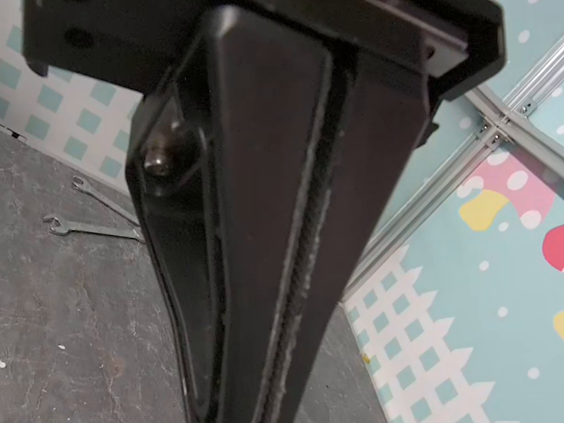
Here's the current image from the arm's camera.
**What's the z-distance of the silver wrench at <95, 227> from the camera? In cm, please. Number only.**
58.7

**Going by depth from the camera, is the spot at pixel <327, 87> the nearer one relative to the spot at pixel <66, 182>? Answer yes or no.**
yes

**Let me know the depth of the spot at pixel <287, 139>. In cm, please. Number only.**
8.2

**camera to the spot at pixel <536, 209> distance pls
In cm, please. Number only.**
74.0

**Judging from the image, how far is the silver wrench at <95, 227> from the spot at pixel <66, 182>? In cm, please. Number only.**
8.4

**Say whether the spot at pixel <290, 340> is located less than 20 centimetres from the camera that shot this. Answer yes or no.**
yes

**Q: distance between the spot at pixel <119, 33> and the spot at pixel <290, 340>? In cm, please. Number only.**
6.1

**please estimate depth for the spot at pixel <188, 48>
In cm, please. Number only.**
8.6

